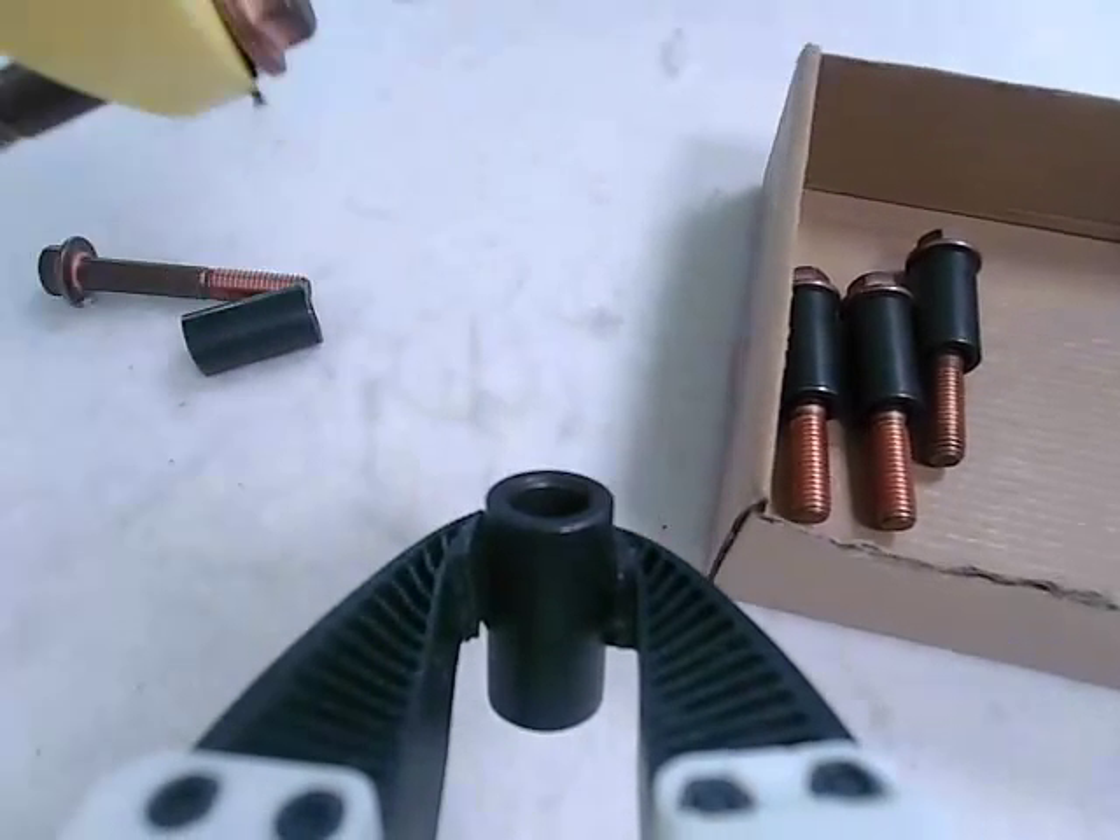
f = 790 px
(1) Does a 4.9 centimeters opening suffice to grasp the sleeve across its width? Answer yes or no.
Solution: Yes
